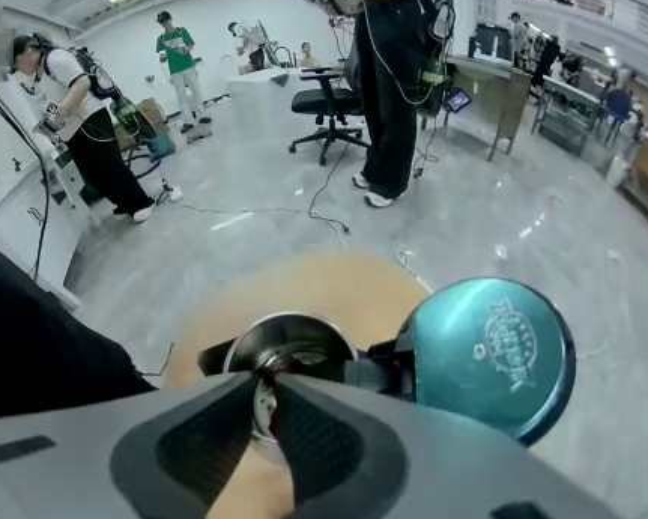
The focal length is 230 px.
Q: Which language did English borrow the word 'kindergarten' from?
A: German
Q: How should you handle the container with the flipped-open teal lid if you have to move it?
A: Grip it firmly and keep it upright so nothing inside spills, taking care not to knock the open lid.
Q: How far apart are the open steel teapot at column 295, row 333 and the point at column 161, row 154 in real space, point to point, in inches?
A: 119.9
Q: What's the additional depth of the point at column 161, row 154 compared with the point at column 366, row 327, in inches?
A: 69.6
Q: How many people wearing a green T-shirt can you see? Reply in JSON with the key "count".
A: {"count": 1}
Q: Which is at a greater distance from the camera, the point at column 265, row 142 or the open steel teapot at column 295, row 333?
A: point at column 265, row 142
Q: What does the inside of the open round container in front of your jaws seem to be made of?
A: It seems to be made of shiny metal, probably steel.
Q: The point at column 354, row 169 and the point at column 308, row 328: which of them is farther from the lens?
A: point at column 354, row 169
